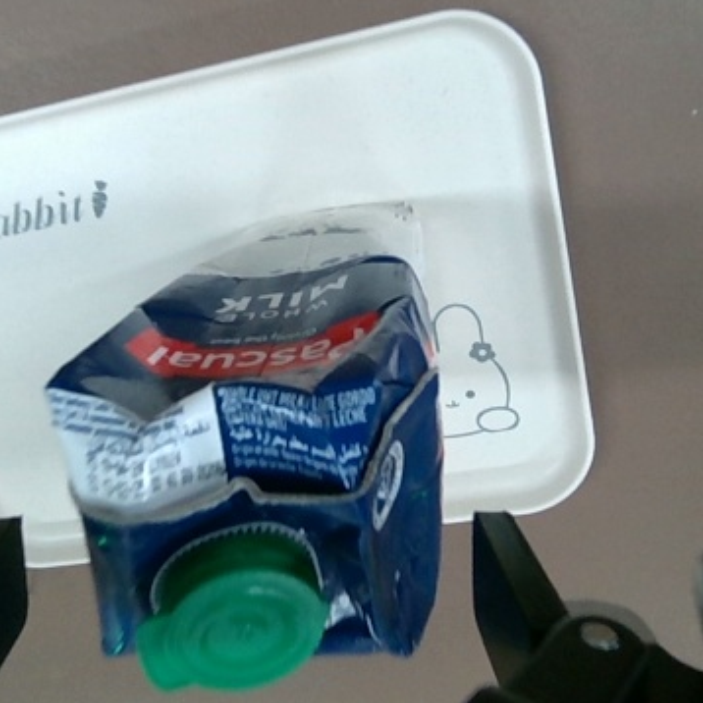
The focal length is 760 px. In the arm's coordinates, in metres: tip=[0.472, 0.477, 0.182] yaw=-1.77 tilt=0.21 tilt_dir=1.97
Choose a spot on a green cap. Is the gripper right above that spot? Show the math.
Green cap: pixel (240, 621)
Spot straight below the gripper: (249, 527)
Offset right in the picture ≈ 0.006 m
Offset up in the picture ≈ 0.001 m
Picture right, in the arm's axes = (cos(yaw), sin(yaw)) = (cos(-1.77), sin(-1.77)) = (-0.198, -0.980)
Picture up, in the arm's axes = (-sin(yaw), cos(yaw)) = (0.980, -0.198)
Move = offset right × picture right + offset up × picture up = 0.006 × (-0.198, -0.980) + 0.001 × (0.980, -0.198) = (0.000, -0.006) m
Target = tip + move = (0.472, 0.477) + (0.000, -0.006) = (0.472, 0.471) m
Distance to move = √(0.000² + (-0.006)²) = 0.006 m
Lined up (within 0.02 m)? 0.006 < 0.02, so yes
